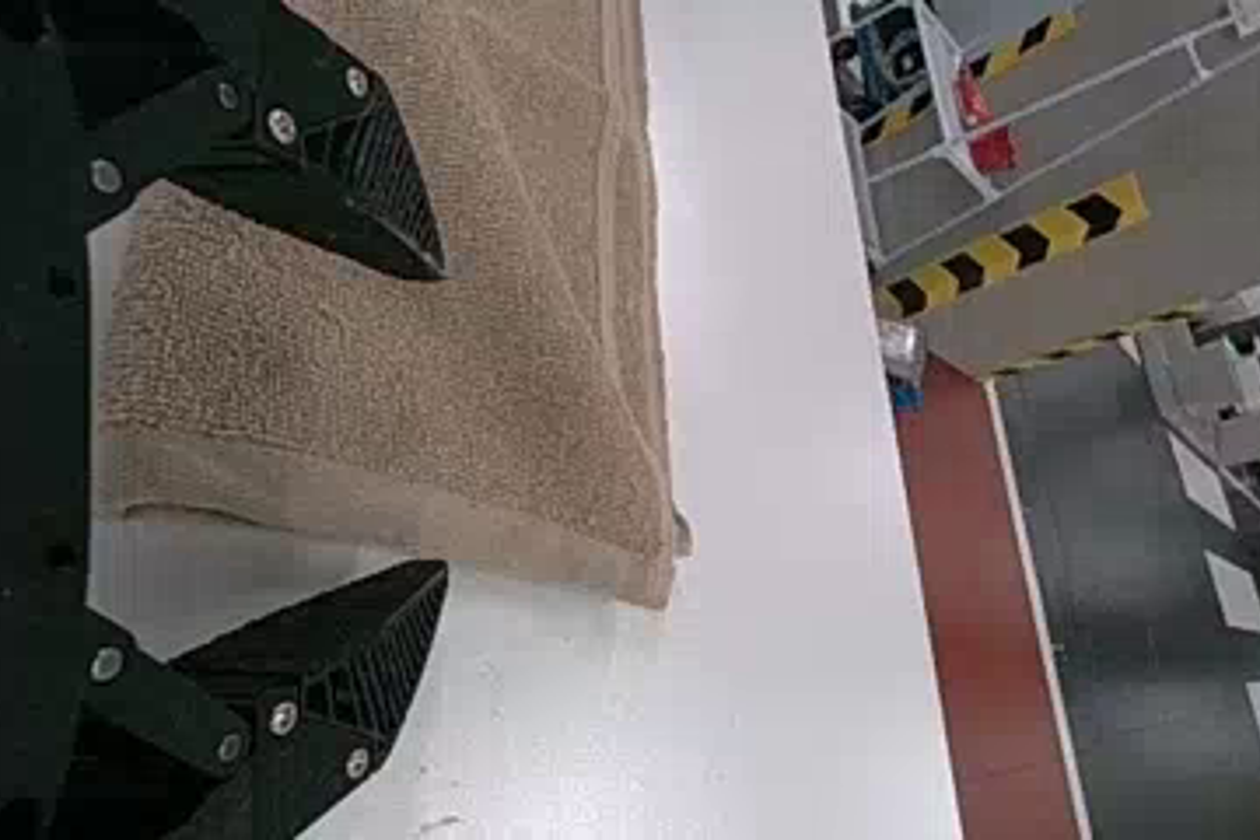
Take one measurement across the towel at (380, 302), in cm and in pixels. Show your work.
Physical size: about 16.6 cm
Edges: (113, 302), (656, 302)
Apparent size = 656 - 113 = 543 px
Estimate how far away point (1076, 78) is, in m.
2.110
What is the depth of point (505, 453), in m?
0.219
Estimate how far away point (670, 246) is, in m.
0.337
